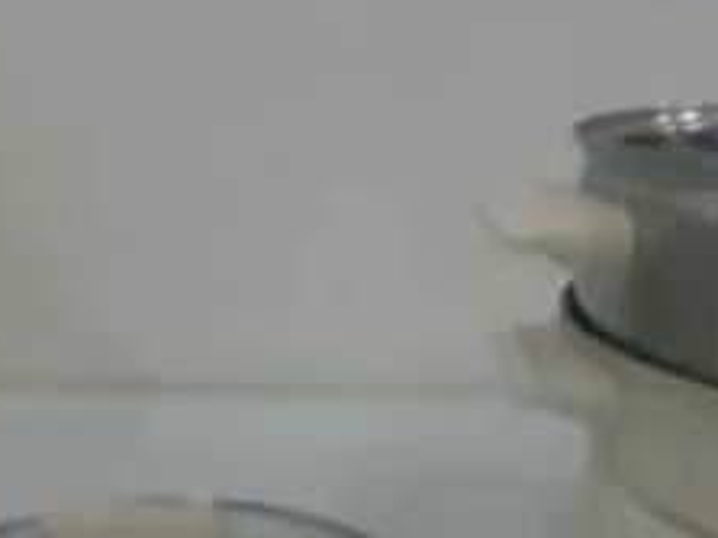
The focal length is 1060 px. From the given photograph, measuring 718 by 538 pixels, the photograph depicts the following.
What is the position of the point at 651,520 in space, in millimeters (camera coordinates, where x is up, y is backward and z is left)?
(-94, -404, -109)

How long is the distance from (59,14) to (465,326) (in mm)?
357

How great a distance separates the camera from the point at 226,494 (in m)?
0.61

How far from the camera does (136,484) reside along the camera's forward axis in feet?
2.05

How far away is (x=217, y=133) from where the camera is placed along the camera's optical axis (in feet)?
2.42

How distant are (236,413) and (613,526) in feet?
1.17

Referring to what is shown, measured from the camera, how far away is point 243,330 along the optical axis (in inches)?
30.16

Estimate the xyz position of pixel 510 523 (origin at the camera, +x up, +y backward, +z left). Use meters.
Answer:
(-0.137, -0.574, -0.080)

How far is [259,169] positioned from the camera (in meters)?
0.74

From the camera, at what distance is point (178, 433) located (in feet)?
2.29

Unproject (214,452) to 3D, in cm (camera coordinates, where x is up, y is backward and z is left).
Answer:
(-11.7, -66.8, 9.4)

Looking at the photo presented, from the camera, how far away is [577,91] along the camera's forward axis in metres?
0.73

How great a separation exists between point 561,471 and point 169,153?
0.34m

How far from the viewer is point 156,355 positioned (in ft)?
2.53

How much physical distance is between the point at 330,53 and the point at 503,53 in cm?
11.6

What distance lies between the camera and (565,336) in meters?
0.44

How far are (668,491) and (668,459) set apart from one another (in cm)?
1.3

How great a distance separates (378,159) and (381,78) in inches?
2.14
